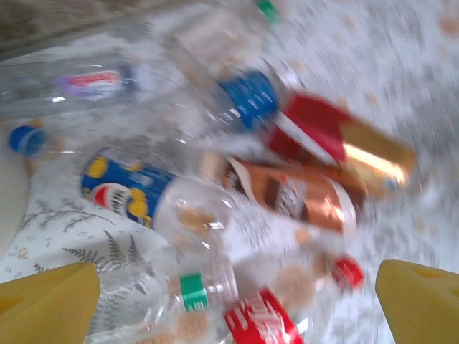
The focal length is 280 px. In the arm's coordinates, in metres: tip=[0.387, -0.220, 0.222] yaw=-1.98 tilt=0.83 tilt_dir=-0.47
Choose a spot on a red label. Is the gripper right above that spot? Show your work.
Red label: pixel (259, 320)
Spot straight below the gripper: (225, 279)
Error right in the image ≈ 0.027 m
Error up in the image ≈ -0.031 m
Image right, in the arm's axes = (cos(yaw), sin(yaw)) = (cos(-1.98), sin(-1.98)) = (-0.398, -0.917)
Image up, in the arm's axes = (-sin(yaw), cos(yaw)) = (0.917, -0.398)
Move = error right · image right + error up · image up = 0.027 · (-0.398, -0.917) + (-0.031) · (0.917, -0.398) = (-0.039, -0.012) m
New position = tip + move = (0.387, -0.220) + (-0.039, -0.012) = (0.348, -0.232) m
Length of the move = √((-0.039)² + (-0.012)²) = 0.041 m
Lined up (within 0.02 m)? 0.041 ≥ 0.02, so no
